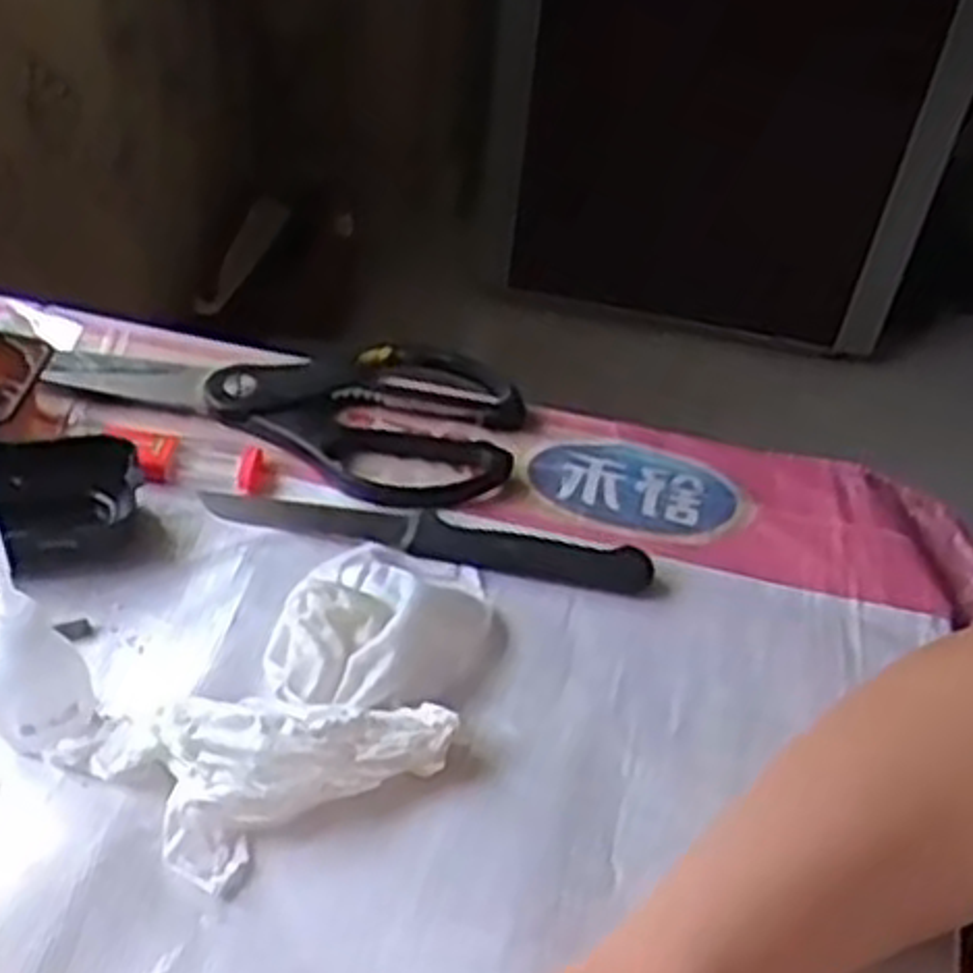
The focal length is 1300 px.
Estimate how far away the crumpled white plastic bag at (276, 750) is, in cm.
44.6
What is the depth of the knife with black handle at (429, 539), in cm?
52.0
